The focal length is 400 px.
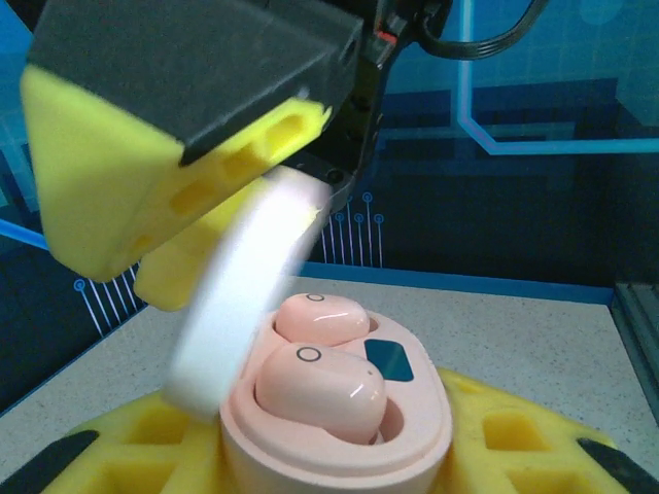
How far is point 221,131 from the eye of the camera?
0.071m

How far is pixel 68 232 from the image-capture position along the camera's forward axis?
0.080 m

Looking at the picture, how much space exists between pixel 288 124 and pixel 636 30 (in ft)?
1.914

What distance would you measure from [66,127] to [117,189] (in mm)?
14

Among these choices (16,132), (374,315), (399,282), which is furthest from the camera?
(399,282)

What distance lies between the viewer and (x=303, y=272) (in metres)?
0.752

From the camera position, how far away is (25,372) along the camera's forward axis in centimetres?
53.5

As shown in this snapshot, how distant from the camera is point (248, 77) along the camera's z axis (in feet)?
0.232

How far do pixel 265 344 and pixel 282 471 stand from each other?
0.093 ft

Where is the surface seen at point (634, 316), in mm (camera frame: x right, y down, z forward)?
(399, 92, 517)

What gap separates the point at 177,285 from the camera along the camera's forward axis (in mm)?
127

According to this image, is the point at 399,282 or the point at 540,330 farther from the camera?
the point at 399,282

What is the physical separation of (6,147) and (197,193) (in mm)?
572

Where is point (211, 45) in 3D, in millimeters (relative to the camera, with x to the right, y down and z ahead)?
(-21, -36, 72)

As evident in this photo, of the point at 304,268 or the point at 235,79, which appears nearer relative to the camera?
the point at 235,79

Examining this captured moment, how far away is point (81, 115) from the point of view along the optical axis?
68mm

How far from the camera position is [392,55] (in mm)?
106

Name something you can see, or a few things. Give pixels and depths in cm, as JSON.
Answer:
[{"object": "pink charging case", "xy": [309, 454], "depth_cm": 5.2}]
